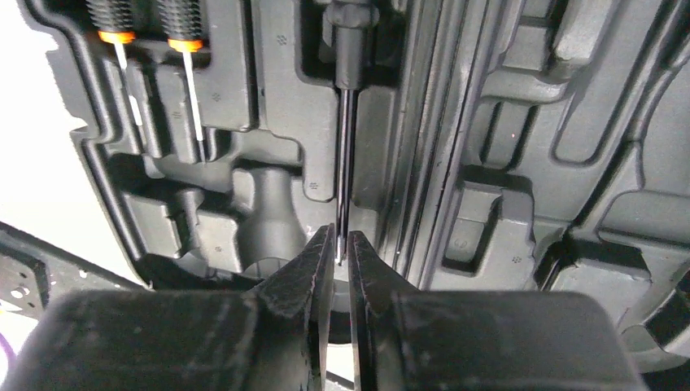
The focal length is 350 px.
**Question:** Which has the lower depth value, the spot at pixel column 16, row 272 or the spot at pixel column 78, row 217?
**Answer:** the spot at pixel column 78, row 217

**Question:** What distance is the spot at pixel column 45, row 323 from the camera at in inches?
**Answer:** 1.3 in

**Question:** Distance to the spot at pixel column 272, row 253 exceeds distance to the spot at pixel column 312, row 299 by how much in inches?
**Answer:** 4.6 in

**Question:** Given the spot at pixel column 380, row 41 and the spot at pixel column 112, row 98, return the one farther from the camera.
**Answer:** the spot at pixel column 112, row 98

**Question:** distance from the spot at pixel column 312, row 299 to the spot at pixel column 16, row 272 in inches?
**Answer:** 12.6 in

